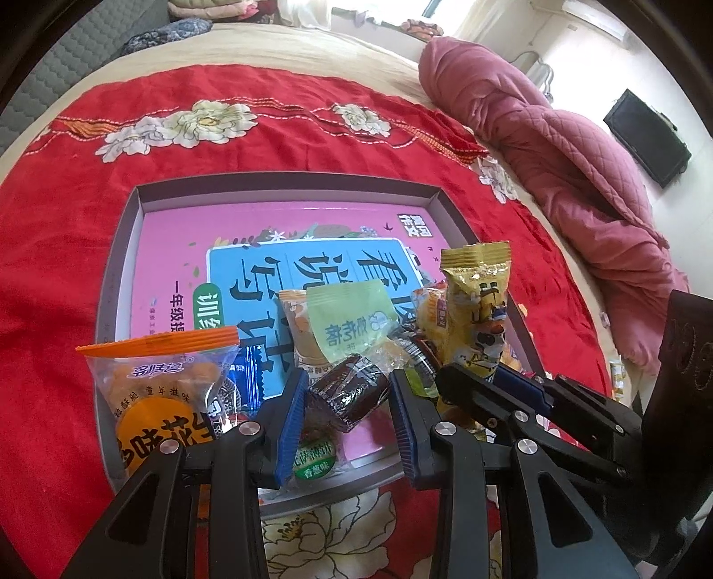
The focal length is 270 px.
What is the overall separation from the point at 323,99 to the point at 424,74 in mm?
436

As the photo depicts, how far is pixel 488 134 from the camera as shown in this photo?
0.562 meters

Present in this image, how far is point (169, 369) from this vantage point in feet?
0.263

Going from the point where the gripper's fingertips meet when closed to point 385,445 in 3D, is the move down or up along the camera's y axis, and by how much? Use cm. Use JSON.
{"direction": "down", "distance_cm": 5.2}

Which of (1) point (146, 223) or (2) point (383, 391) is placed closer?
(2) point (383, 391)

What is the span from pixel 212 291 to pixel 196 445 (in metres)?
0.120

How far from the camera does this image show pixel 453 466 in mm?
61

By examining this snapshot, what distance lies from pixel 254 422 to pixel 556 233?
2.189 ft

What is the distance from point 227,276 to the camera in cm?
17.6

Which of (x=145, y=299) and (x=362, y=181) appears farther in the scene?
(x=362, y=181)

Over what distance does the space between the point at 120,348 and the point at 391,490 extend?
0.515 feet

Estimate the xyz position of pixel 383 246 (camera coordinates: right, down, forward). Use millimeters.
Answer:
(29, -52, 239)

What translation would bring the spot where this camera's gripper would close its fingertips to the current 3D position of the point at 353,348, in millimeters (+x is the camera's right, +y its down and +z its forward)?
(1, -10, 25)

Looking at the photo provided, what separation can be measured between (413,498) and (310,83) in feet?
1.934

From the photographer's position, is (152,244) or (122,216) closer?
(122,216)

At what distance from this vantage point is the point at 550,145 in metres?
0.447

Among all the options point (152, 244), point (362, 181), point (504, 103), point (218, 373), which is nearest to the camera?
point (218, 373)

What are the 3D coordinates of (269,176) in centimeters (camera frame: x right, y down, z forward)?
(-6.7, -10.7, 20.3)

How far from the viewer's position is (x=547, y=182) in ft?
1.598

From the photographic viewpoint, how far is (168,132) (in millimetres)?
221

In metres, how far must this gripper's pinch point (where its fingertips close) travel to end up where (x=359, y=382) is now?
0.023

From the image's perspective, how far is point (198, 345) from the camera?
0.091 m

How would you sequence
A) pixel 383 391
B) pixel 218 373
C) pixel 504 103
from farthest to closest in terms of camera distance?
pixel 504 103, pixel 383 391, pixel 218 373

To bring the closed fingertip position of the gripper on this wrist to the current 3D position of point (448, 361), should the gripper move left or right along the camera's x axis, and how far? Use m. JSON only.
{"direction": "right", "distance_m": 0.050}

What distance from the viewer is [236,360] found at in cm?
13.1

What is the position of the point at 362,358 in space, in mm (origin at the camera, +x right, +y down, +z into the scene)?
(5, 23, 119)

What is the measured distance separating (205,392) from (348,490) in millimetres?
82
